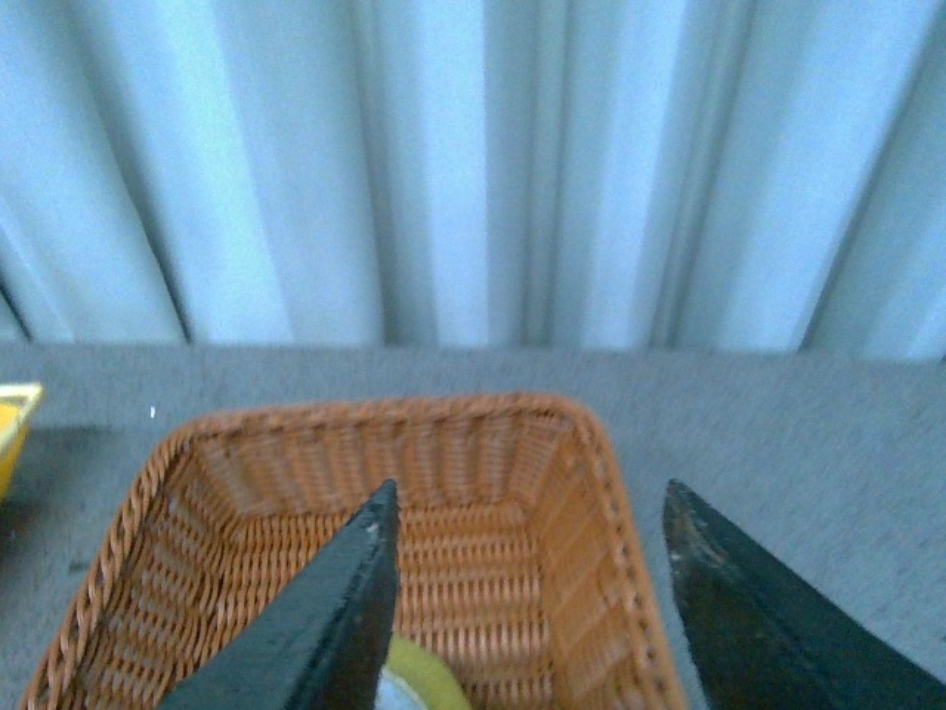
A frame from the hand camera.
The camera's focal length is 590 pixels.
(1) lateral/vertical alignment correction for the tape at (420, 682)
Answer in centimetres. Reply in plain English.
Solution: Move the gripper 2.8 cm to the left and 14.5 cm down.
(2) remaining TCP advance to the tape at (420, 682) in centimetres? Reply in plain English.
Solution: About 5.4 cm.
(3) Robot, is the brown basket at (487, 459) under 13 cm from your finger tips? Write 1 for yes and 0 for no.
Solution: 0
